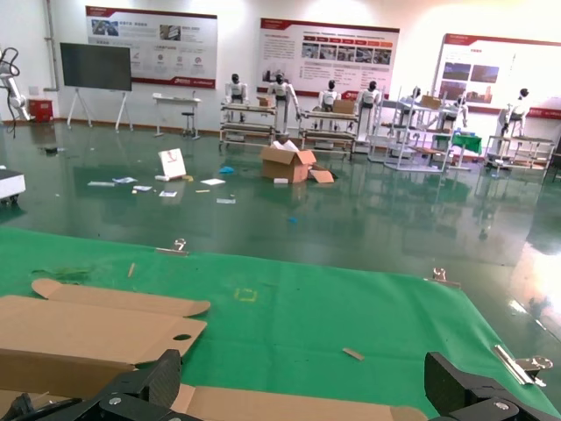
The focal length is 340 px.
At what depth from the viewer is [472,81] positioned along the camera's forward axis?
5227 mm

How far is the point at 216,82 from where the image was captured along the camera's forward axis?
18.865ft

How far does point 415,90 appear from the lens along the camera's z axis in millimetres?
5412

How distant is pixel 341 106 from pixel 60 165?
418.9cm

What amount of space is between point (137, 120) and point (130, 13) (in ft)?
5.546

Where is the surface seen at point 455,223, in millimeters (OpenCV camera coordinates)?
(1798, 108, 3552)

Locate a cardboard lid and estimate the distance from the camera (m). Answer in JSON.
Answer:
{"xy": [88, 324], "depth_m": 0.474}

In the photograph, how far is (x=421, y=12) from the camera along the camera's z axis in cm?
513.4

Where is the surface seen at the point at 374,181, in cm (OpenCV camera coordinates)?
(127.8, -43.8, 475.8)

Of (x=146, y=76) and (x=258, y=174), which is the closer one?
(x=258, y=174)

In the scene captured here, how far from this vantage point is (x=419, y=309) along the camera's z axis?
0.626 metres

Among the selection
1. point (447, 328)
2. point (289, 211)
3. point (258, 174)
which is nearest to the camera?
point (447, 328)

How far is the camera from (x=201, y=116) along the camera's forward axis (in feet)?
19.558

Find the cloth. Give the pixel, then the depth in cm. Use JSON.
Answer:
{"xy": [351, 307], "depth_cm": 62.0}

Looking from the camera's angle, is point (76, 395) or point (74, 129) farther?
point (74, 129)

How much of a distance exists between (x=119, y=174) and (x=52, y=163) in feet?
3.290

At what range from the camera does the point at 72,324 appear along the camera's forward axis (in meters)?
0.473

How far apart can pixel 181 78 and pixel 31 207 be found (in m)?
3.613

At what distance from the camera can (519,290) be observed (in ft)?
7.721
